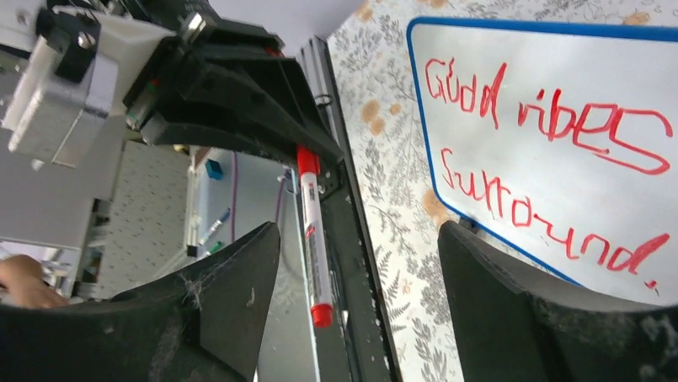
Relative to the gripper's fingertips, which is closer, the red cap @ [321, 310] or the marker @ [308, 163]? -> red cap
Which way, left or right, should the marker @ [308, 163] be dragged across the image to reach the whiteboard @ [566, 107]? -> right
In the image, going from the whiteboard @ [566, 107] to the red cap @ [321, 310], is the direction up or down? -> down
